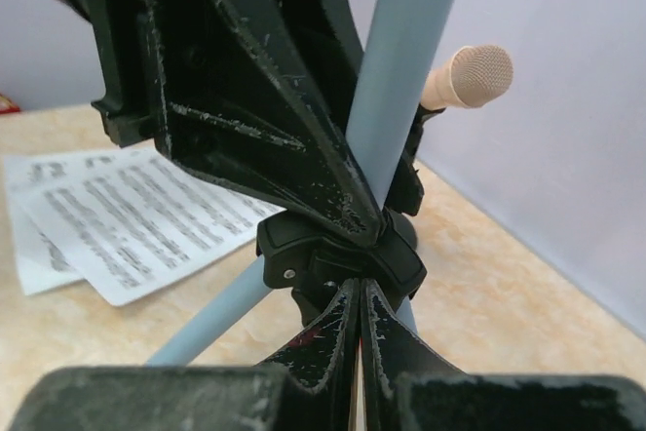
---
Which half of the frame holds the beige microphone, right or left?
Right.
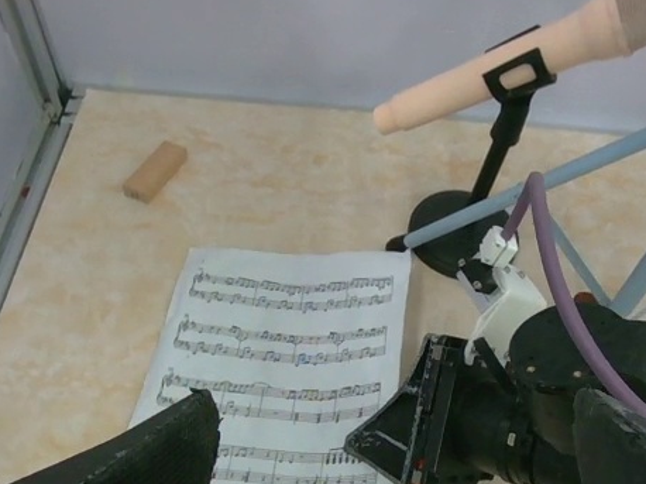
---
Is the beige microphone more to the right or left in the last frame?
Right.
